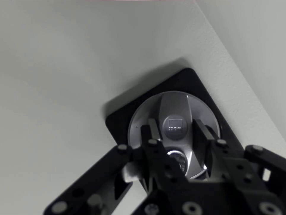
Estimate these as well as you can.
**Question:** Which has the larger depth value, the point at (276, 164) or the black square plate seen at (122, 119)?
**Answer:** The black square plate seen at (122, 119)

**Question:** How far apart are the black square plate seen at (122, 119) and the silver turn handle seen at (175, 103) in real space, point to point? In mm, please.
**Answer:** 50mm

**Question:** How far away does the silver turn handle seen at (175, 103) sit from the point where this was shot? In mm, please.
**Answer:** 171mm

